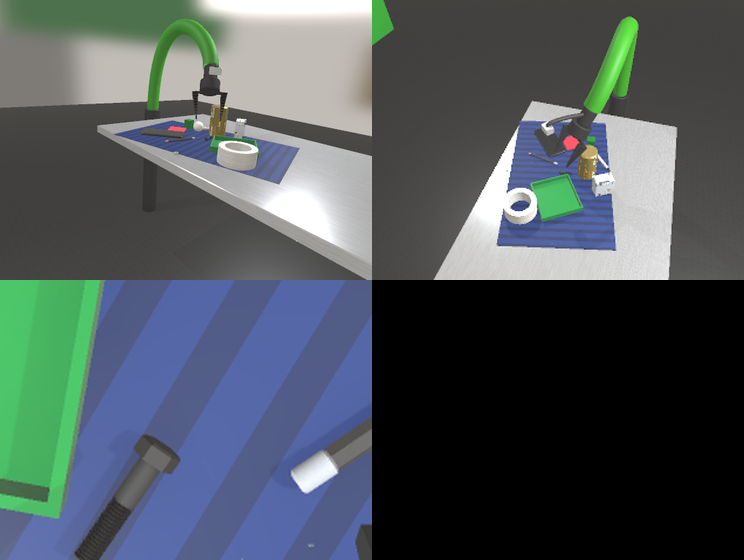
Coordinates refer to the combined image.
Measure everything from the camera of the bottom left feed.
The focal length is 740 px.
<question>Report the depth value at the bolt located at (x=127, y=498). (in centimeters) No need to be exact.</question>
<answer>Roughly 23 centimeters from the viewpoint.</answer>
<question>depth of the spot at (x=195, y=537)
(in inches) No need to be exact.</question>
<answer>I'd estimate 10 inches.</answer>
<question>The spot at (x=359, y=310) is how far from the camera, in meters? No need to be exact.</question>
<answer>About 0.24 meters from the camera.</answer>
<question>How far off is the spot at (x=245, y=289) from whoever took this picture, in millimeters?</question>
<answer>233 millimeters from the camera.</answer>
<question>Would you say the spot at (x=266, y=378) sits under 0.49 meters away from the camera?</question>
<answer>yes</answer>
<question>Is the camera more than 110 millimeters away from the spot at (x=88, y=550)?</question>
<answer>yes</answer>
